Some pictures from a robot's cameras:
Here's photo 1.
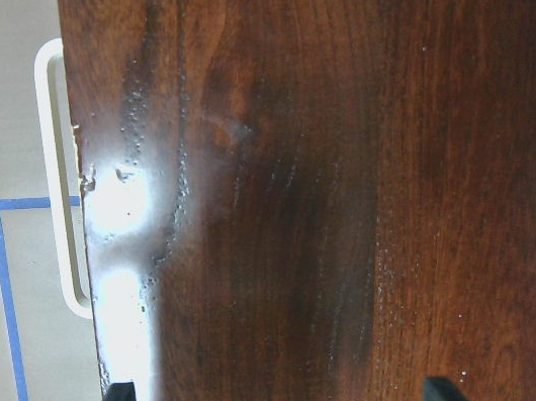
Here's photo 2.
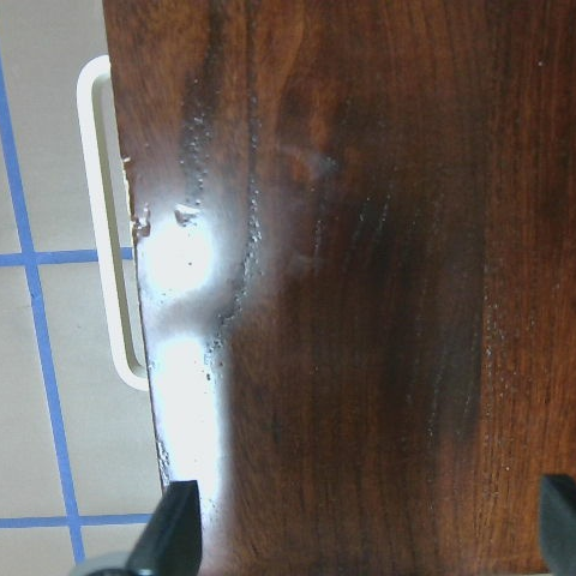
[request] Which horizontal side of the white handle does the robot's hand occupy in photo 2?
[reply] right
